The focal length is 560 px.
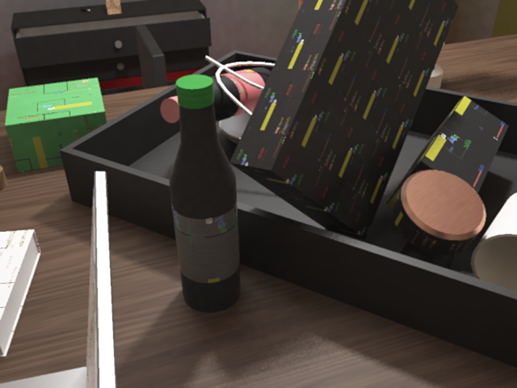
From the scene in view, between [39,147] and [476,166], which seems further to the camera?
[39,147]

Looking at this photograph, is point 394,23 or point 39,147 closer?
point 394,23

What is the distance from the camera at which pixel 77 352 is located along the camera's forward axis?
0.521m

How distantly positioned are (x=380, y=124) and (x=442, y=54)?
2.070 feet

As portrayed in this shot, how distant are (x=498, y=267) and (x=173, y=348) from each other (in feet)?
1.122

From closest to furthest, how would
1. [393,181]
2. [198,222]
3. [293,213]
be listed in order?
1. [198,222]
2. [293,213]
3. [393,181]

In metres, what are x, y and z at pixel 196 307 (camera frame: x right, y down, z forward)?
(-0.061, 0.113, 0.561)

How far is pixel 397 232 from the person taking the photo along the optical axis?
0.659 metres

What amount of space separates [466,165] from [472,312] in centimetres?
19.9

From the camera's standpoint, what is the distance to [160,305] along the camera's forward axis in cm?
57.1

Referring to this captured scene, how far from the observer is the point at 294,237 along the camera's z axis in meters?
0.559

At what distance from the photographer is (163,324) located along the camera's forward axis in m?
0.549

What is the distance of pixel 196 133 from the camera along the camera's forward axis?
0.467 m

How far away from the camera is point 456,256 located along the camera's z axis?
0.621 meters

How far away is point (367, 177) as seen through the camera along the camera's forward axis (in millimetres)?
611

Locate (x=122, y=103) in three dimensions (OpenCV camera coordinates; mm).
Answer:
(-235, -156, 977)

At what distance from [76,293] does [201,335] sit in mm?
148
